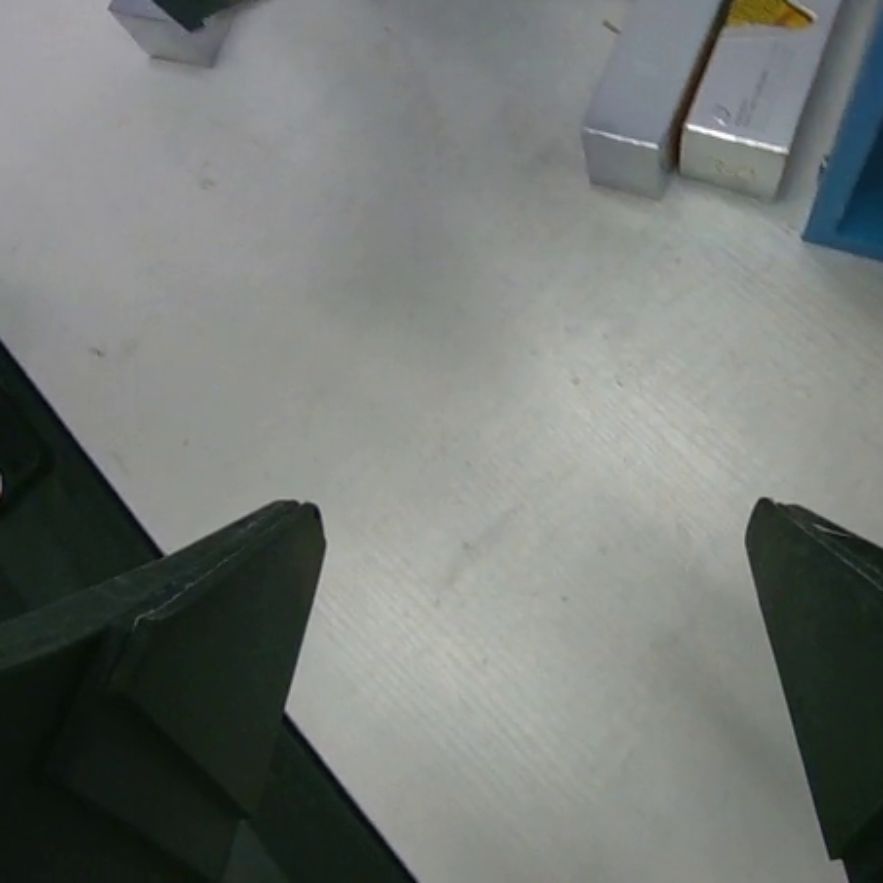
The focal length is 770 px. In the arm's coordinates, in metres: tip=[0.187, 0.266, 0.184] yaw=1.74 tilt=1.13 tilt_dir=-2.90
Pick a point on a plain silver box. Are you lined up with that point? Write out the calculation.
Plain silver box: at (147, 24)
Where the gripper would land if lowered vertically: (597, 567)
Offset right in the picture ≈ -0.234 m
Offset up in the picture ≈ 0.286 m
Picture right, in the arm's axes = (cos(yaw), sin(yaw)) = (cos(1.74), sin(1.74)) = (-0.168, 0.986)
Picture up, in the arm's axes = (-sin(yaw), cos(yaw)) = (-0.986, -0.168)
Move = offset right × picture right + offset up × picture up = -0.234 × (-0.168, 0.986) + 0.286 × (-0.986, -0.168) = (-0.243, -0.279) m
Goal = tip + move = (0.187, 0.266) + (-0.243, -0.279) = (-0.056, -0.013) m
Distance to move = √((-0.243)² + (-0.279)²) = 0.370 m
Lined up (within 0.02 m)? 0.370 ≥ 0.02, so no
